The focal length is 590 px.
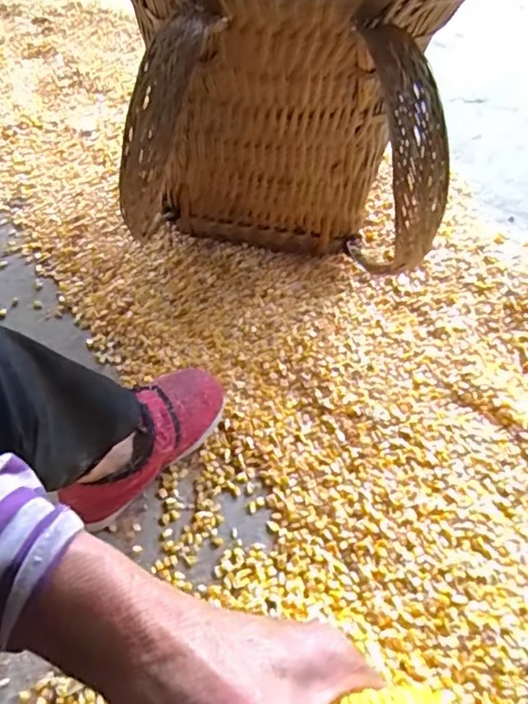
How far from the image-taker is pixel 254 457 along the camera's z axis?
763 mm

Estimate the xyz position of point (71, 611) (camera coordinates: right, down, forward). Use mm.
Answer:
(-74, 98, 227)

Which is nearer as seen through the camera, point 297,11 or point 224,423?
point 297,11

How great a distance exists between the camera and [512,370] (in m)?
0.887

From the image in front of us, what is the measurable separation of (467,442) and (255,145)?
470mm

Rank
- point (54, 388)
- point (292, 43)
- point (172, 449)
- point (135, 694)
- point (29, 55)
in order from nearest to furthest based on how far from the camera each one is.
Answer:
point (135, 694)
point (54, 388)
point (292, 43)
point (172, 449)
point (29, 55)

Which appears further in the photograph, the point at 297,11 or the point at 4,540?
the point at 297,11

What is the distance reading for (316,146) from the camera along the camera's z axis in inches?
30.34

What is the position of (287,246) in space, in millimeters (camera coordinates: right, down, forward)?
(34, -172, 955)

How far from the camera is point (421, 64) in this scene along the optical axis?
50.0 cm

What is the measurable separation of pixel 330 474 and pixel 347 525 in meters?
0.063

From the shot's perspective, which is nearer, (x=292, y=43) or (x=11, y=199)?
(x=292, y=43)

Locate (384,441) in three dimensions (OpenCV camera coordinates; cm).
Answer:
(14.9, 11.1, 79.1)

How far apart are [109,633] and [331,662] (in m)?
0.085

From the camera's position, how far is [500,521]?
0.751 m

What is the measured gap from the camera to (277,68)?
62.6 centimetres

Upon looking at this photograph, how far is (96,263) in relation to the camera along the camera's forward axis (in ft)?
2.942

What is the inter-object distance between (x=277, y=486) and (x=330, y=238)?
1.314 feet

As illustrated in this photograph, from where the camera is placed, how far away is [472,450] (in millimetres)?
800

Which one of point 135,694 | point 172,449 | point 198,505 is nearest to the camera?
point 135,694

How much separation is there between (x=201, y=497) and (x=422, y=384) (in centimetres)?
33.8

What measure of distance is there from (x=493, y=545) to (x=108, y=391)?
1.608 ft

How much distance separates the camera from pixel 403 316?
912 mm
